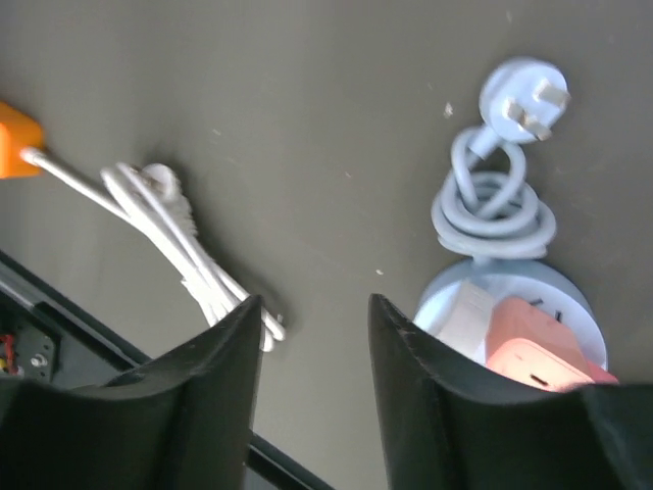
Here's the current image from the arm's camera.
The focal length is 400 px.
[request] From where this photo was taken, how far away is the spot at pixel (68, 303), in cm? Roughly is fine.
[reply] The depth is 40 cm.
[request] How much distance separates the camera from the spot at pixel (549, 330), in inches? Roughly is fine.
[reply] Its depth is about 7 in.
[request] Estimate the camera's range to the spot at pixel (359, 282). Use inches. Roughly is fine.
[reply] It's roughly 11 in from the lens.
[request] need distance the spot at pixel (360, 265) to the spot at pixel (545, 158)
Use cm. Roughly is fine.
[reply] Close to 12 cm.
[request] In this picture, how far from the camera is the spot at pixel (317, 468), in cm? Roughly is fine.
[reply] Looks like 33 cm.
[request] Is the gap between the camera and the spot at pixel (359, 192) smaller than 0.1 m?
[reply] Nope.
